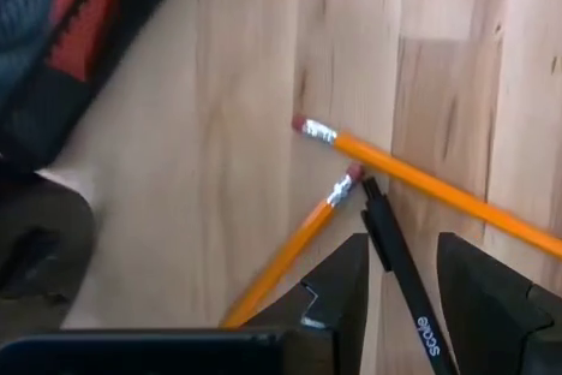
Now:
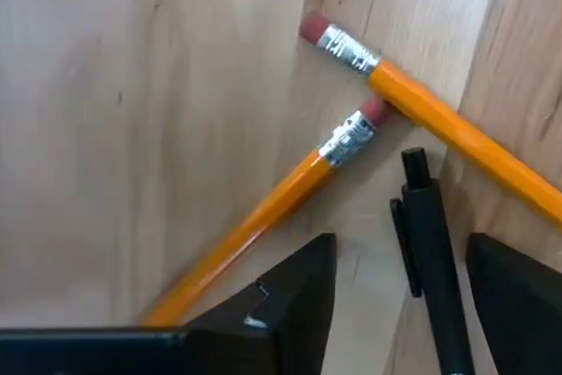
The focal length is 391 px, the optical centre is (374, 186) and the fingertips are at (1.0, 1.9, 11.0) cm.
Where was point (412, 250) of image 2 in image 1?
[380, 240]
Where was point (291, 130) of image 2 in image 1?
[296, 186]
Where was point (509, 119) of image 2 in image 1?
[423, 152]
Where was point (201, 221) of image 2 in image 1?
[248, 257]
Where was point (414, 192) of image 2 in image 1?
[373, 203]
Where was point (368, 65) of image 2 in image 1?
[332, 137]
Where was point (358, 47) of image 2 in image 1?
[325, 128]
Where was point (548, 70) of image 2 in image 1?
[438, 118]
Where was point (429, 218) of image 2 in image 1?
[384, 219]
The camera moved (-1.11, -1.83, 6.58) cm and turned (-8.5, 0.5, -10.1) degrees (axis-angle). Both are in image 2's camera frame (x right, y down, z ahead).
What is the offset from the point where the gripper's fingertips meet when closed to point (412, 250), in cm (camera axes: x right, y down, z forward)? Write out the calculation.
Same point in image 1: (380, 240)
Lens distortion: small
With the camera's turn undone = (380, 240) rotated by (8.5, -0.5, 10.1) degrees = (372, 182)
Shift in y = 182 − 250 = -68 px
Pixels from centre = 182 − 186 = -4 px
Depth = (focal length × move down − pixels from centre × move ahead) ÷ shift = (391 × (-1.83) − (-4) × 6.58) ÷ (-68) = (-715.53 − (-26.32)) ÷ (-68) = -689.21 ÷ (-68) = 10.1 cm
Right of the camera = (x − centre x) × depth ÷ focal length = (412 − 374) × 10.1 ÷ 391 = 1.0 cm
Down from the camera = (y − centre y) × depth ÷ focal length = (250 − 186) × 10.1 ÷ 391 = 1.7 cm
From the fingertips = (right, down, depth) − fingertips = (1.0, 1.7, 10.1) − (1.0, 1.9, 11.0) = (0.0, -0.2, -0.9) cm
Would closing now pinch that exact spot? yes
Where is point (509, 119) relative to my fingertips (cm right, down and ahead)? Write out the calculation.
Same point in image 1: (423, 152)
Lens distortion: small
With the camera's turn undone = (423, 152) rotated by (8.5, -0.5, 10.1) degrees = (431, 102)
Shift in x = 431 − 509 = -78 px
Pixels from centre = 431 − 374 = 57 px
Depth = (focal length × move right − pixels from centre × move ahead) ÷ shift = (391 × (-1.11) − 57 × 6.58) ÷ (-78) = (-434.01 − 375.06) ÷ (-78) = -809.07 ÷ (-78) = 10.4 cm
Right of the camera = (x − centre x) × depth ÷ focal length = (509 − 374) × 10.4 ÷ 391 = 3.6 cm
Down from the camera = (y − centre y) × depth ÷ focal length = (119 − 186) × 10.4 ÷ 391 = -1.8 cm
From the fingertips = (right, down, depth) − fingertips = (3.6, -1.8, 10.4) − (1.0, 1.9, 11.0) = (2.6, -3.7, -0.6) cm
Would closing now pinch that exact spot? no
